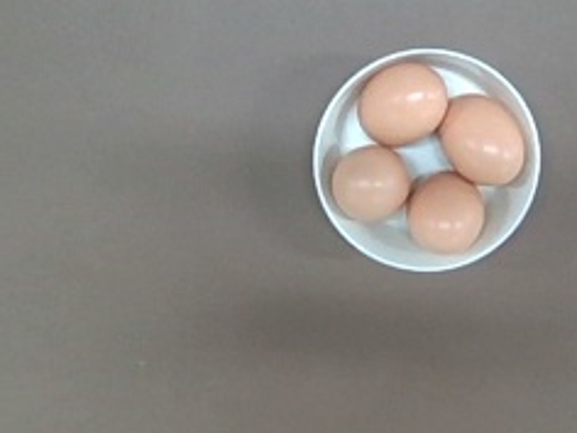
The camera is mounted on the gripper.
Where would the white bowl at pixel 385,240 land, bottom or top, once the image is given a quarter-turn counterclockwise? top
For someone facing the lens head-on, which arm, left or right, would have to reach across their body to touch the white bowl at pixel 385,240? right
